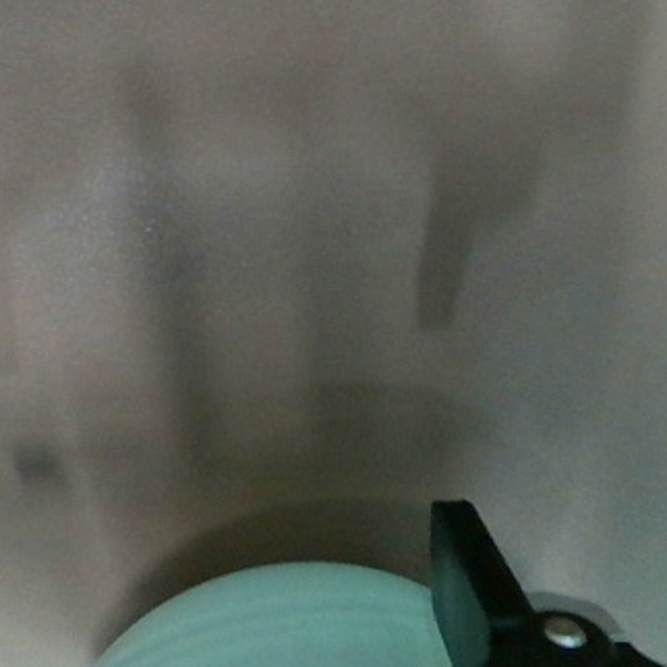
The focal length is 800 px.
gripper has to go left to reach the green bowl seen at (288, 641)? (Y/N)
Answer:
N.
